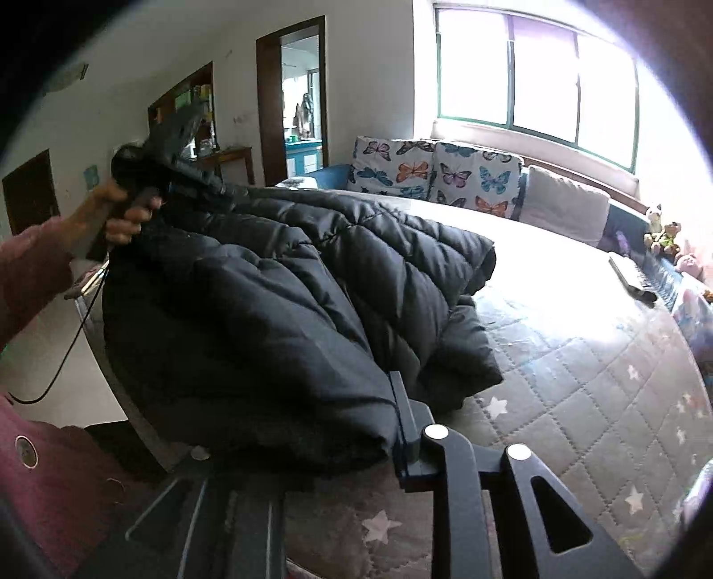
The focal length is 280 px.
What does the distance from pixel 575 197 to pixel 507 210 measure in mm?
543

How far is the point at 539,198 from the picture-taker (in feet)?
4.706

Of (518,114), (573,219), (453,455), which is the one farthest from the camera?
(518,114)

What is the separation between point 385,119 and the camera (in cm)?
184.9

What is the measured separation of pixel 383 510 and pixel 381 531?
0.014m

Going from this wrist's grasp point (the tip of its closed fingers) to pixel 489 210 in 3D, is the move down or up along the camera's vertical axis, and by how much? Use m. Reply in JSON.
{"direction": "up", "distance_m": 0.686}

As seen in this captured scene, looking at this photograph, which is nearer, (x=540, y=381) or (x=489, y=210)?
(x=540, y=381)

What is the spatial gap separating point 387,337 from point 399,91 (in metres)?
2.290

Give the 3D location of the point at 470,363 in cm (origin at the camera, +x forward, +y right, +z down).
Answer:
(16.8, 7.6, 4.0)

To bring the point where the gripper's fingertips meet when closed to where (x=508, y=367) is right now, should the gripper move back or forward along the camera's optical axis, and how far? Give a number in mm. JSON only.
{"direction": "forward", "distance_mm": 68}

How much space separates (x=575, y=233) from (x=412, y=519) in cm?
197.4

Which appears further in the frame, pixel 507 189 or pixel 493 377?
pixel 507 189

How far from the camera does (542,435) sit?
14.5 cm

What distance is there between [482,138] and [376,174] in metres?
1.183

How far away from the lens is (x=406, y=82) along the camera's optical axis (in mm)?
1561

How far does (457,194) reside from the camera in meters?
1.730

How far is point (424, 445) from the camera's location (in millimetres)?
73

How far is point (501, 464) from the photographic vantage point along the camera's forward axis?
6.1 cm

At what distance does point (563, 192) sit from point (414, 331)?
1.948m

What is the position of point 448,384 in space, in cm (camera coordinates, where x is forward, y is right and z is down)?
(17.4, 6.3, 5.5)

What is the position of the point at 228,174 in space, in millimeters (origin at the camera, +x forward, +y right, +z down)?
(2498, -1424, -1425)

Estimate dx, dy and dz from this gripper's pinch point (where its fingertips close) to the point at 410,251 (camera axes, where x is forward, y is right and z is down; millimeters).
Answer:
(49, 35, -72)

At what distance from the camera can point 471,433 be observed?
16.0cm

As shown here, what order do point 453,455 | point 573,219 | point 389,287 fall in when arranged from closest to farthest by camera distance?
point 453,455
point 389,287
point 573,219

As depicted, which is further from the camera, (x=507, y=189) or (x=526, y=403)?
(x=507, y=189)

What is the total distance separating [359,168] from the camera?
201.5 cm

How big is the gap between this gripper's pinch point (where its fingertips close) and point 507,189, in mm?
1945
